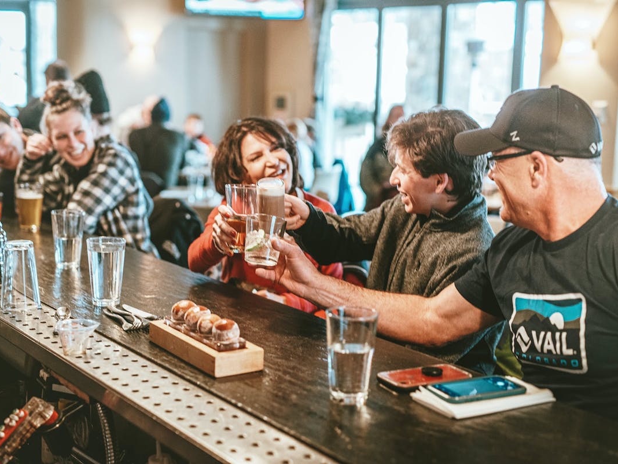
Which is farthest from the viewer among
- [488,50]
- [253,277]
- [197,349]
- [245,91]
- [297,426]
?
[245,91]

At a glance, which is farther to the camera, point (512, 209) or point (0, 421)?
point (0, 421)

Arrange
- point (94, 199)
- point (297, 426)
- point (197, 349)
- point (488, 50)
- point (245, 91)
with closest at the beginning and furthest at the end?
point (297, 426)
point (197, 349)
point (94, 199)
point (488, 50)
point (245, 91)

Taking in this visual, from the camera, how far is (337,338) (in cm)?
122

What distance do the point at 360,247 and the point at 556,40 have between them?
538cm

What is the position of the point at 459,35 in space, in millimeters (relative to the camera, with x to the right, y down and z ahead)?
(1924, -2514, 9264)

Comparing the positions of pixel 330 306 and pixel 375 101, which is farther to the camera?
pixel 375 101

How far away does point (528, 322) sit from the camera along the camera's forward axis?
1.56m

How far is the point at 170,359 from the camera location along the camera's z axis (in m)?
1.45

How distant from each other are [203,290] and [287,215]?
1.20 feet

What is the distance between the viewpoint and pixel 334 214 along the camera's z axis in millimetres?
2426

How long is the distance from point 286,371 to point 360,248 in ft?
3.20

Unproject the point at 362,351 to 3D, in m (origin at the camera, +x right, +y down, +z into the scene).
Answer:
(0.09, 0.20, 1.20)

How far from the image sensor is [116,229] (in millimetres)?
3117

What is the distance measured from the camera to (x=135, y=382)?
1.33 metres

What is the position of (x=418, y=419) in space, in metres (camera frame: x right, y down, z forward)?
(0.18, 0.31, 1.18)

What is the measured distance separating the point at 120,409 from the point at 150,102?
666cm

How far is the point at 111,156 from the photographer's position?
310cm

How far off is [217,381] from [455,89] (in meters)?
8.49

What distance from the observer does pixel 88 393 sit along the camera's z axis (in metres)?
1.37

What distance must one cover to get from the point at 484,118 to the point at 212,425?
8.49 metres

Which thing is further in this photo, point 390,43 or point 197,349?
point 390,43

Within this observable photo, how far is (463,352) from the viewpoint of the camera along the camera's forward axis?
6.00 ft
